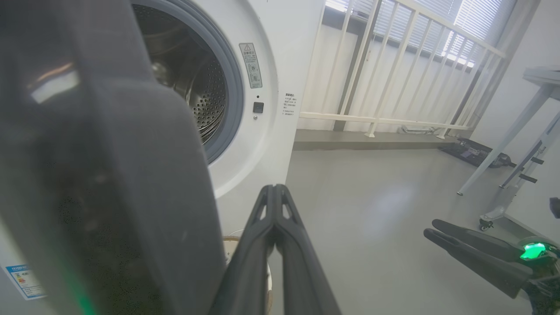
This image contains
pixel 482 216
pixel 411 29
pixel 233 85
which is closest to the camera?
pixel 233 85

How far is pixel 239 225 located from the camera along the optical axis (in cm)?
55.1

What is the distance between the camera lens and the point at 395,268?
685 millimetres

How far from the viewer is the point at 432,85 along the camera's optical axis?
1654 millimetres

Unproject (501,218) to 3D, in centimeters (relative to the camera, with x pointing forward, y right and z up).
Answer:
(105.7, 114.6, -33.8)

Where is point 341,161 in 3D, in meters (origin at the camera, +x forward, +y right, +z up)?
(1.400, 0.403, -0.053)

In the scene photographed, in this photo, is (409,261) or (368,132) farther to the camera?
(368,132)

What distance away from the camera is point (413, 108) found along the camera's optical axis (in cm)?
169.8

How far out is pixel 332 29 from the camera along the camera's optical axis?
128.2cm

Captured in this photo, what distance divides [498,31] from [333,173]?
6.818 feet

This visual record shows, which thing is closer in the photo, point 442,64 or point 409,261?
point 409,261

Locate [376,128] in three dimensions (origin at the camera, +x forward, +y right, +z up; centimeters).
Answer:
(167.9, 76.2, 19.4)

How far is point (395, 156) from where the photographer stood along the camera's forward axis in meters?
1.626

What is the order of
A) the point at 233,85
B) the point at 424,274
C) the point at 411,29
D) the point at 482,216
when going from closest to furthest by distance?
the point at 233,85, the point at 424,274, the point at 482,216, the point at 411,29

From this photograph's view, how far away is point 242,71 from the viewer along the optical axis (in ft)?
1.321

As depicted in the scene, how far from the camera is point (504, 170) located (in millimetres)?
1767

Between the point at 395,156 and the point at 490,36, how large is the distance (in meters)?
1.407

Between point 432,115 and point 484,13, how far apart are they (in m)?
0.899

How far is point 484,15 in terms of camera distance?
5.364 feet

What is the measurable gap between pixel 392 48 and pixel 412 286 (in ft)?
4.451

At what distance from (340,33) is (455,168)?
1.346 m

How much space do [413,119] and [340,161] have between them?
2.815ft
